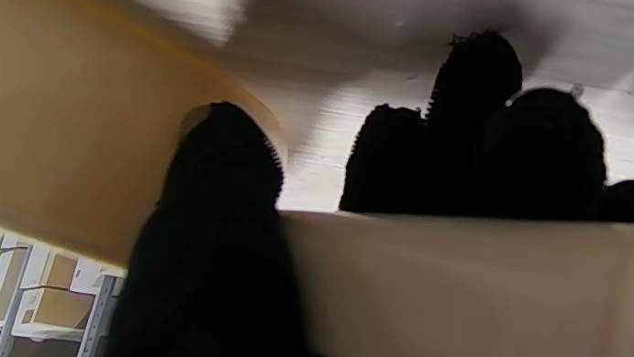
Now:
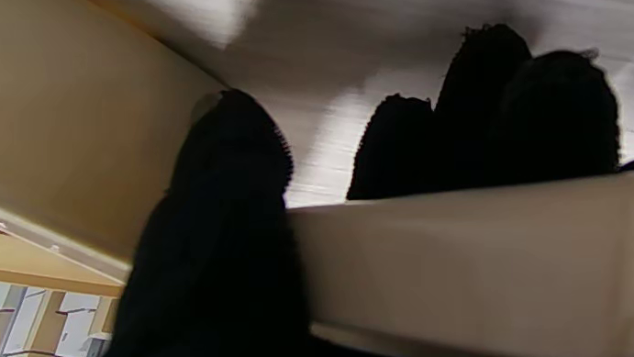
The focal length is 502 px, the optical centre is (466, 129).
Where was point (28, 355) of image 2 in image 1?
[44, 290]
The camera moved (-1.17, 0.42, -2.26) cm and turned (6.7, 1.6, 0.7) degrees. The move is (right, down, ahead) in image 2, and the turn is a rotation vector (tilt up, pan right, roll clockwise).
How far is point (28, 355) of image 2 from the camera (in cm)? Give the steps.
In image 1: (44, 290)
Lens distortion: too large to triangulate
Depth by eye ≈ 65.2 cm
